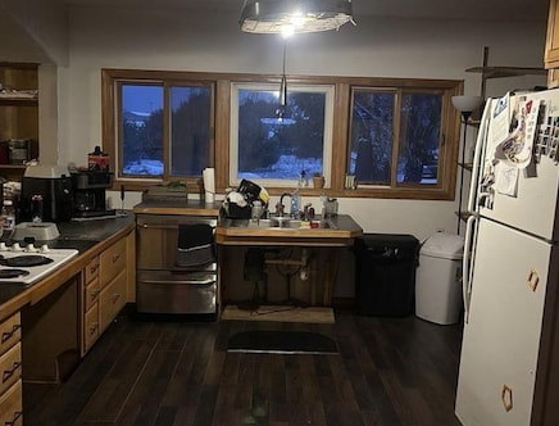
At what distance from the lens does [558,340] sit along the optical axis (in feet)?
6.78

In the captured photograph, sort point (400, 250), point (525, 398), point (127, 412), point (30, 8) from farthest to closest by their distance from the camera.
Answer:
point (400, 250)
point (30, 8)
point (127, 412)
point (525, 398)

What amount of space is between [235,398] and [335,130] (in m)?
2.54

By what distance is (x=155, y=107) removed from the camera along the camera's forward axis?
189 inches

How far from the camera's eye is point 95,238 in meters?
3.57

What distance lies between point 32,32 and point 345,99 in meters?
2.44

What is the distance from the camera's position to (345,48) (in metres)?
4.67

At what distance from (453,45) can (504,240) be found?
9.02ft

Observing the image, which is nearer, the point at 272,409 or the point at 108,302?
the point at 272,409

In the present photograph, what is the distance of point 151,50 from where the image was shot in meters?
4.63

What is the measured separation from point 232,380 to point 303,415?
56cm

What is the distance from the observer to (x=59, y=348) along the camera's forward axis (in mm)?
3220

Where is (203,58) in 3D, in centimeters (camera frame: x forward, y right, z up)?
(466, -63, 128)

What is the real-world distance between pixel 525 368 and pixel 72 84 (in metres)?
4.02

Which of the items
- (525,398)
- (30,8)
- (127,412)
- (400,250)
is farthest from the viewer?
(400,250)

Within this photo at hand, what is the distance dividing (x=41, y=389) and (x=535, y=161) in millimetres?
2758

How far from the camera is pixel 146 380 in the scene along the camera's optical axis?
10.7 ft

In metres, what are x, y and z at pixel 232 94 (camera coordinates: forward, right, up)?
(4.75, -0.40, 1.00)

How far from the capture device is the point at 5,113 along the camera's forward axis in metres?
4.55

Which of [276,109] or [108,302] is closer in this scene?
[108,302]

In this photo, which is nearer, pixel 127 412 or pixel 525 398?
pixel 525 398

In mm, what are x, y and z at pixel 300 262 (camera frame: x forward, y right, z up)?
(4637, 174, -410)

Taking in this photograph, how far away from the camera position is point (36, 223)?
346cm
